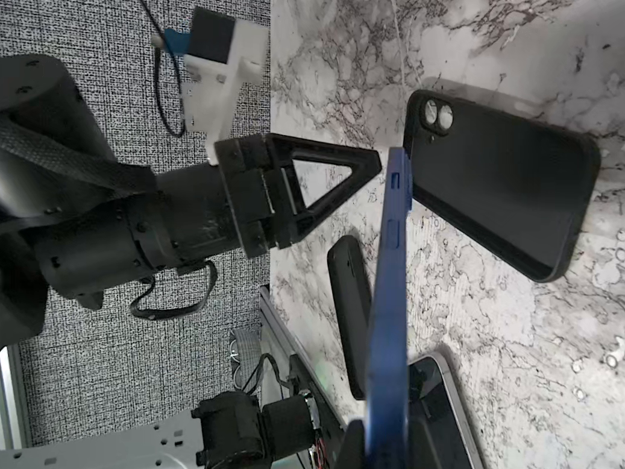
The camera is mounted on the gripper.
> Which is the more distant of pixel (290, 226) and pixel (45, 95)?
pixel (290, 226)
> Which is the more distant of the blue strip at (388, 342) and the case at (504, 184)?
case
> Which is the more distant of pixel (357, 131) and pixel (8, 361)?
pixel (8, 361)
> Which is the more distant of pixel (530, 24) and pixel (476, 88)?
pixel (476, 88)
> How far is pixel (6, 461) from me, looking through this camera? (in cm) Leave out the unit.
44.4
